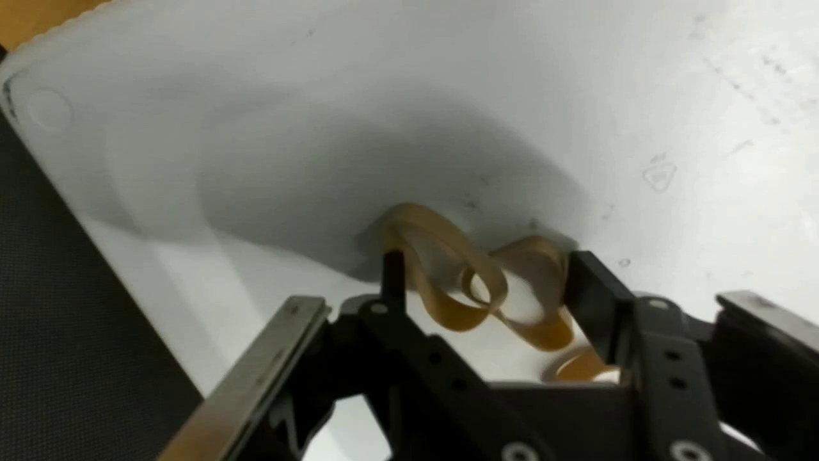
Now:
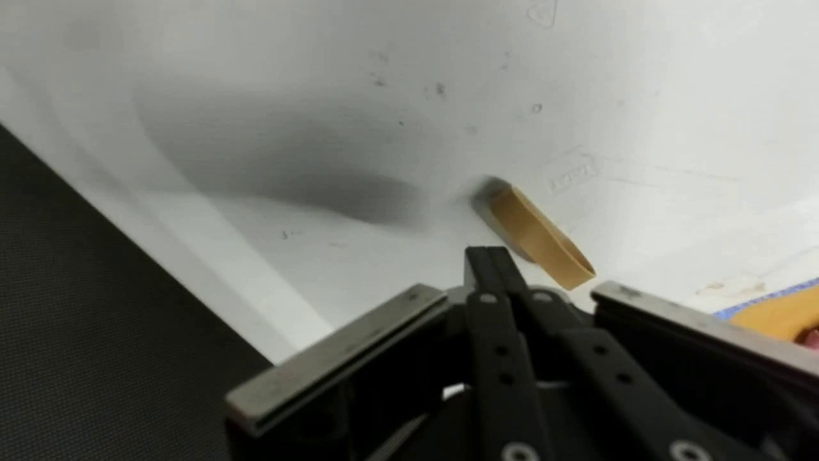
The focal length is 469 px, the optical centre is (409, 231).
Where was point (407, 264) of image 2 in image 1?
hidden
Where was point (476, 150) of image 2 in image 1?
[512, 293]
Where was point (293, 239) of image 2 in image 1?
hidden
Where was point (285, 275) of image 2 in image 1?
hidden
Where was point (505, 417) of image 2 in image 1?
on the gripper
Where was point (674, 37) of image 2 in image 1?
[732, 230]
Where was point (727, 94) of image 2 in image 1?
[770, 291]
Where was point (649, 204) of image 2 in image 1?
hidden
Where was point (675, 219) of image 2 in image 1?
hidden
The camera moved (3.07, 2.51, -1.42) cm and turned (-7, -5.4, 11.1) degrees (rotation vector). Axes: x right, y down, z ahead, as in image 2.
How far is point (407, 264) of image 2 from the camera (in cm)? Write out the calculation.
In image 1: hidden, so can't triangulate
Estimated depth ≈ 22.4 cm
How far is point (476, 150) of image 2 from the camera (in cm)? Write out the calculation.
In image 1: (512, 293)
Lens distortion: small
Without the rotation = (512, 293) rotated by (7, 5.4, -11.1) degrees = (563, 211)
Disparity in x = 563 - 476 = 87 px
Pixels from centre = 563 - 409 = 154 px
Depth = (focal length * move right - pixels from centre * move ahead) / disparity = (469 * 3.07 - 154 * (-1.42)) / 87 = (1439.83 - (-218.68)) / 87 = 1658.51 / 87 = 19.1 cm
